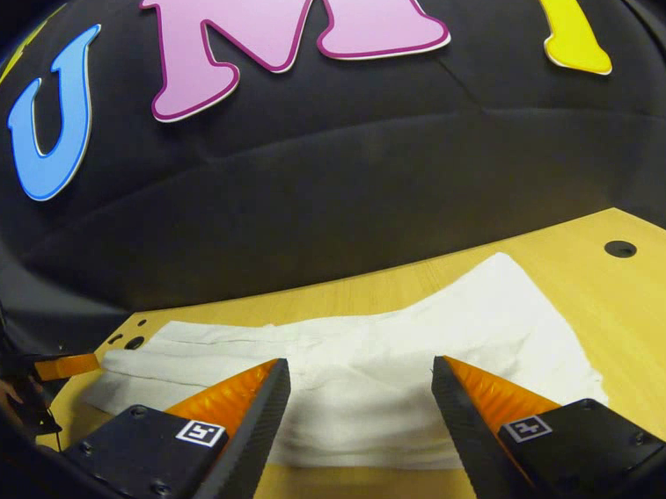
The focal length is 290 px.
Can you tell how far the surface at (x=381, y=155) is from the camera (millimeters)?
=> 314mm
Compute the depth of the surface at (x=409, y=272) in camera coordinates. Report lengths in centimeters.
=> 41.0cm
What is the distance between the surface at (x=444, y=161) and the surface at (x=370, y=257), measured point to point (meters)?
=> 0.189m
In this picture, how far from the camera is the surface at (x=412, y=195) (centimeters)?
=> 34.9cm
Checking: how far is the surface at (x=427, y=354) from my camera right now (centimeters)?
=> 22.1cm
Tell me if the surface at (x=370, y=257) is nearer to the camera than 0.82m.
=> yep
